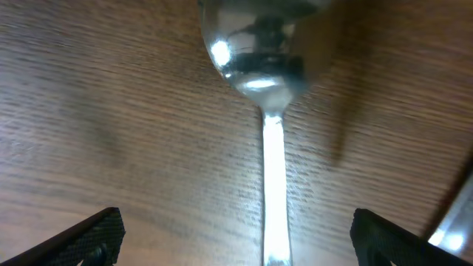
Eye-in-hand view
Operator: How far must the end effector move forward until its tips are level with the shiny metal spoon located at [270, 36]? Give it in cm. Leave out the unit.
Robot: 0.6
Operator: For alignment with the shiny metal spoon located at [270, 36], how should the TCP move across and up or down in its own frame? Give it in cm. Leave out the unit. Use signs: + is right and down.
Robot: [1.1, -6.7]
